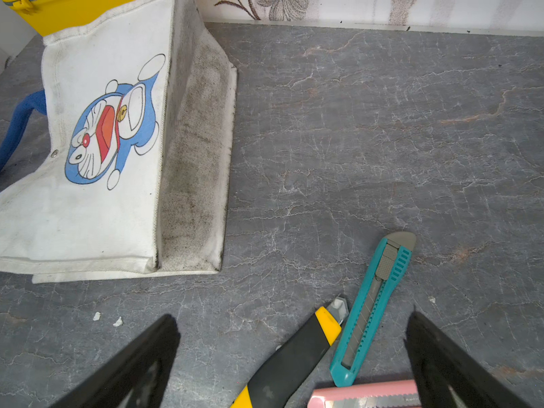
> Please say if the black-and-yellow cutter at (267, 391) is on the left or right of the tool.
Left.
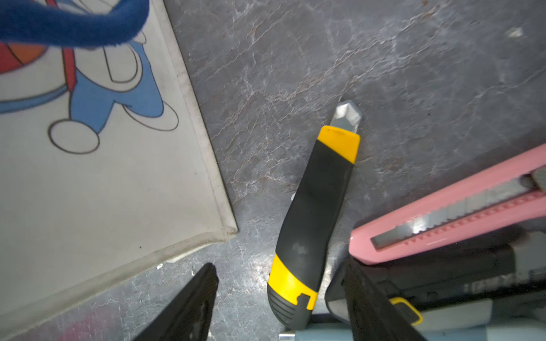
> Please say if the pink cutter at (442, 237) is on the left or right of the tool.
Right.
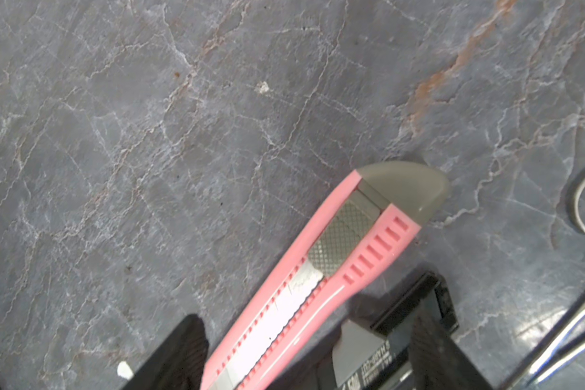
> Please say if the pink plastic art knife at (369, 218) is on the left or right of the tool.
Right.
